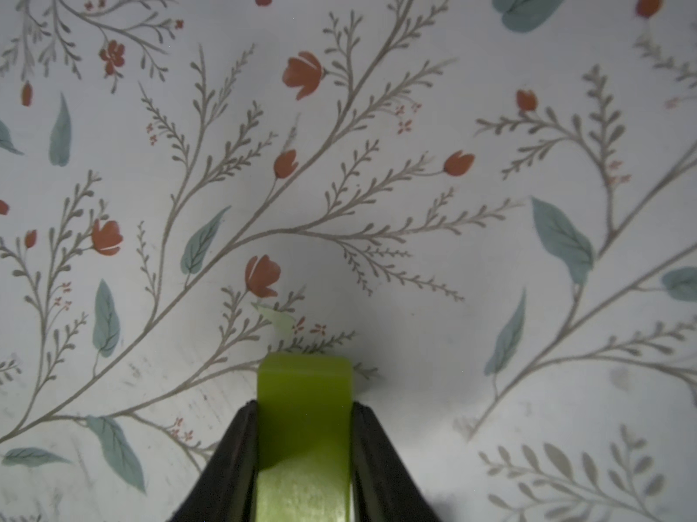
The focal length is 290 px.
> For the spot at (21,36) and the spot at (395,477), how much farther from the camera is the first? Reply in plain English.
Behind the spot at (395,477), at a greater camera distance, sits the spot at (21,36), by 5.0 cm.
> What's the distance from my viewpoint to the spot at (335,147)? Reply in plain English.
The spot at (335,147) has a depth from the camera of 11.0 cm.
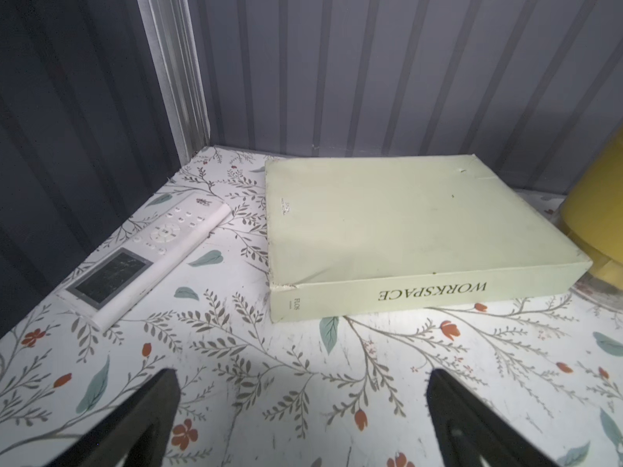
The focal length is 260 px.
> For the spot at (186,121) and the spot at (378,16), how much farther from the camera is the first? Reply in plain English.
Behind the spot at (378,16), at a greater camera distance, sits the spot at (186,121), by 9.2 cm.
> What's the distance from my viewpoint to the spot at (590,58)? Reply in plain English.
The spot at (590,58) has a depth from the camera of 32.2 cm.
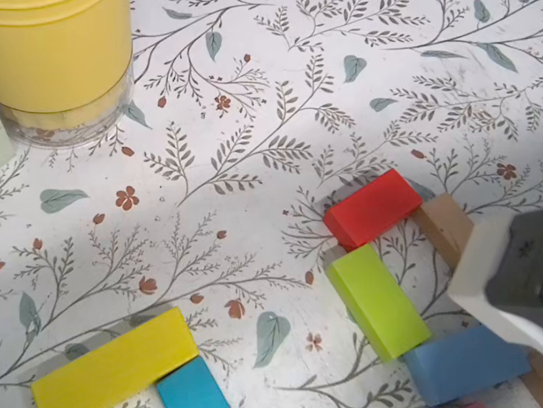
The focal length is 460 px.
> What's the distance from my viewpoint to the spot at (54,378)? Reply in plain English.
The spot at (54,378) has a depth from the camera of 23.6 cm.
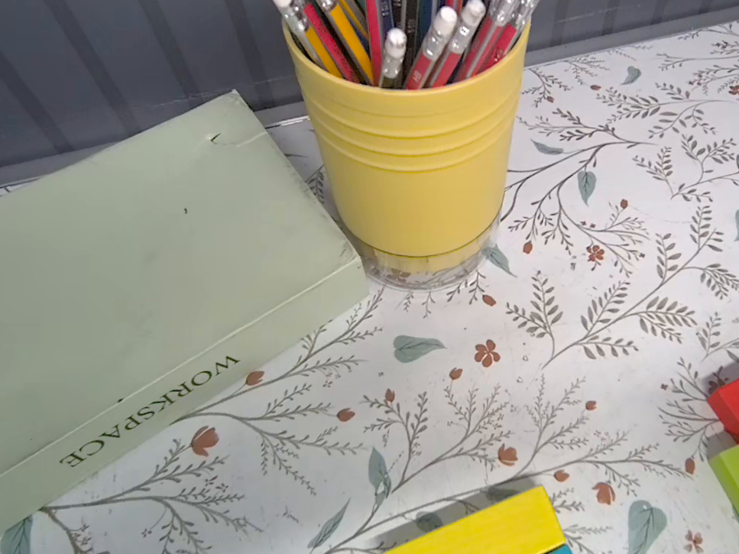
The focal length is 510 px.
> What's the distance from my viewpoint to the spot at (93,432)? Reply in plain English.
The spot at (93,432) has a depth from the camera of 29.4 cm.
